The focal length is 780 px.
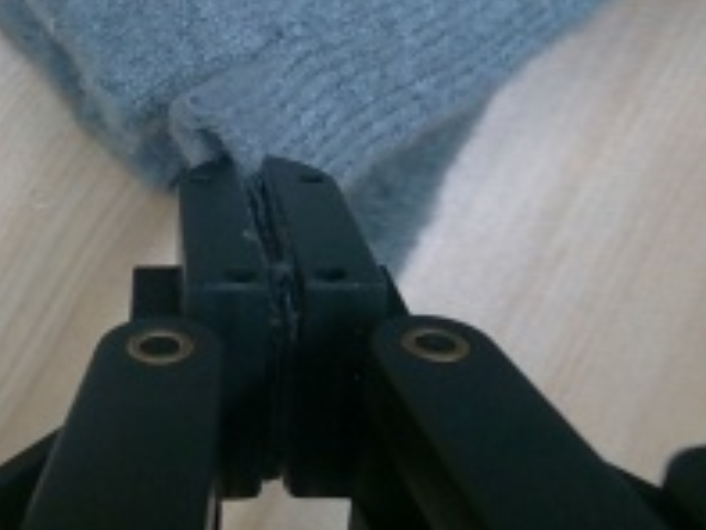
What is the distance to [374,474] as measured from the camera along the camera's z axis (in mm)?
84

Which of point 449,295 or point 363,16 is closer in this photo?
point 363,16

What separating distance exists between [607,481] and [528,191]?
0.379 ft

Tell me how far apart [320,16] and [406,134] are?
27 mm

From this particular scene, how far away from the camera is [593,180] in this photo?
0.587 ft

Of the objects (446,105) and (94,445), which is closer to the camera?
(94,445)

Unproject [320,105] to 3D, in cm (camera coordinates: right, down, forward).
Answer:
(-0.6, -2.8, 13.6)

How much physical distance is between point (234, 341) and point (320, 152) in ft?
0.19

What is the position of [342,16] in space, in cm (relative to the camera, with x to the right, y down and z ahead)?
(-0.2, -4.4, 13.9)

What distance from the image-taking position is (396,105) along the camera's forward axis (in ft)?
0.47

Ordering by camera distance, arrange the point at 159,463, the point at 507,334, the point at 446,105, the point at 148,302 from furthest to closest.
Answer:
the point at 507,334
the point at 446,105
the point at 148,302
the point at 159,463

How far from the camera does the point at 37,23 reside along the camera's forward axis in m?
0.14

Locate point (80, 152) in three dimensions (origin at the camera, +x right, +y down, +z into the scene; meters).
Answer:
(-0.053, -0.022, 0.144)

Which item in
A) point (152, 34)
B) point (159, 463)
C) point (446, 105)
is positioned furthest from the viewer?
point (446, 105)

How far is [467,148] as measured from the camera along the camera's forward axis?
0.557 ft

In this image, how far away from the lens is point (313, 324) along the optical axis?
8.7 centimetres

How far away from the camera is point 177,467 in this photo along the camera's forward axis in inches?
2.38

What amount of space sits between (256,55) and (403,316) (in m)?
0.06

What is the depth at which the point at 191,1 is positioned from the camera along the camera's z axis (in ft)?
0.41

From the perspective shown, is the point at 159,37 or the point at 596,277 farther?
the point at 596,277

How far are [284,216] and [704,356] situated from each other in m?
0.12

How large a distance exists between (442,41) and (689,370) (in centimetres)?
9.2

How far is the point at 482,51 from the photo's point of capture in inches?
6.03
